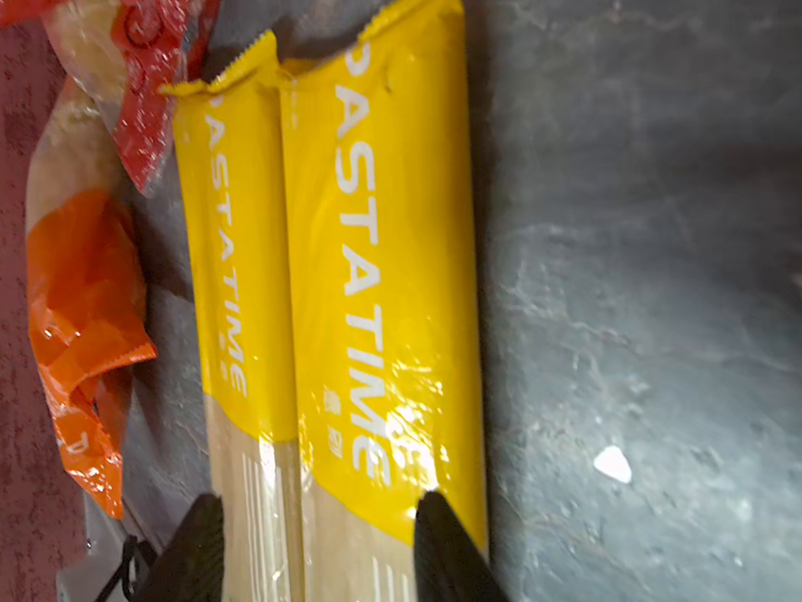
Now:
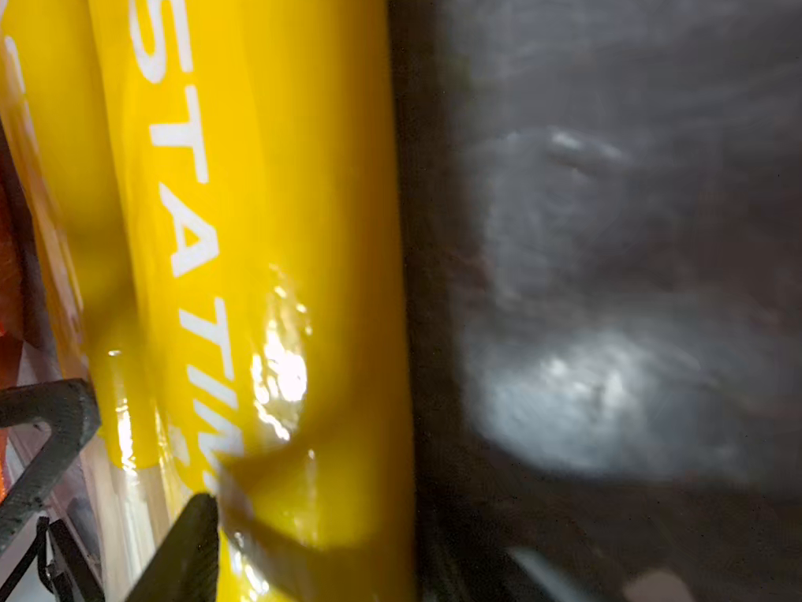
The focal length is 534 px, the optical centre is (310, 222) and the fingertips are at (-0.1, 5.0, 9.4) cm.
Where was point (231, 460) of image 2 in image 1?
[377, 401]
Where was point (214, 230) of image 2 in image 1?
[378, 269]
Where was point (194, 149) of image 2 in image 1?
[370, 227]
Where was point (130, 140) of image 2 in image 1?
[320, 221]
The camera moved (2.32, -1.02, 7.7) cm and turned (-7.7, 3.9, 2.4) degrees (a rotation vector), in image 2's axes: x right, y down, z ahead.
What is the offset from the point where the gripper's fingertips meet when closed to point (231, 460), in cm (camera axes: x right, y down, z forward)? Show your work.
In image 1: (377, 401)
Lens distortion: small
Corrected for the turn = (377, 401) rotated by (7.7, -3.9, -2.4) degrees = (344, 321)
Disparity in y = 321 - 460 = -139 px
Pixels from centre = 321 - 222 = 99 px
Depth = (focal length × move down - pixels from centre × move ahead) / disparity = (534 × (-1.02) - 99 × 7.7) / (-139) = (-544.68 - 762.3) / (-139) = -1306.98 / (-139) = 9.4 cm
Right of the camera ≈ -1.4 cm
Down from the camera ≈ 3.9 cm
Offset = (right, down, depth) - fingertips = (-1.4, 3.9, 9.4) - (-0.1, 5.0, 9.4) = (-1.3, -1.1, 0.0) cm
Would closing now pinch that exact spot? maybe
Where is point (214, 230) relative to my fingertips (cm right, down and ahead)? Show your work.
In image 1: (378, 269)
Lens distortion: small
Corrected for the turn = (378, 269) rotated by (7.7, -3.9, -2.4) degrees = (342, 195)
Disparity in x = 342 - 214 = 128 px
Pixels from centre = 342 - 310 = 32 px
Depth = (focal length × move right - pixels from centre × move ahead) / disparity = (534 × 2.32 - 32 × 7.7) / 128 = (1238.88 - 246.4) / 128 = 992.48 / 128 = 7.8 cm
Right of the camera = (x - centre x) × depth / focal length = (214 - 310) × 7.8 / 534 = -1.4 cm
Down from the camera = (y - centre y) × depth / focal length = (230 - 222) × 7.8 / 534 = 0.1 cm
Offset = (right, down, depth) - fingertips = (-1.4, 0.1, 7.8) - (-0.1, 5.0, 9.4) = (-1.3, -4.9, -1.6) cm
Would closing now pinch that exact spot? no
